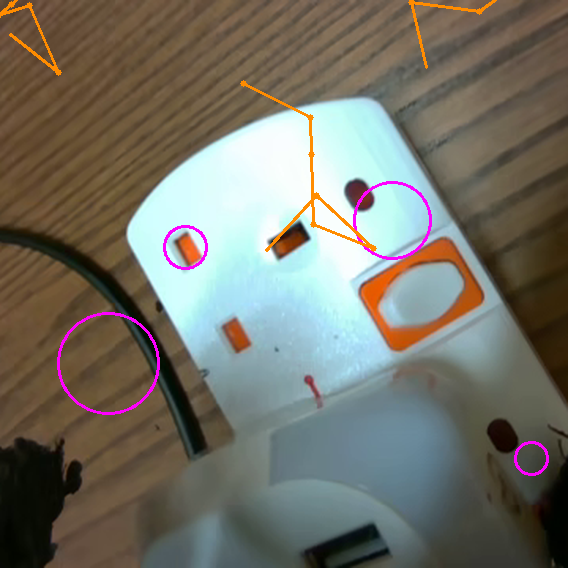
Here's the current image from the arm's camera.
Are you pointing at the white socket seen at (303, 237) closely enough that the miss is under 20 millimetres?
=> No.
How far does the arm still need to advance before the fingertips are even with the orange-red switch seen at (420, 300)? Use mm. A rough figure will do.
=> About 20 millimetres.
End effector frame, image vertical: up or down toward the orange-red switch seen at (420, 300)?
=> Up.
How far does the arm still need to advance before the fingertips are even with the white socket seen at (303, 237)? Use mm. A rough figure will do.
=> About 30 millimetres.
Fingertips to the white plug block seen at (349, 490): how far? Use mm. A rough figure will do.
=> About 23 millimetres.
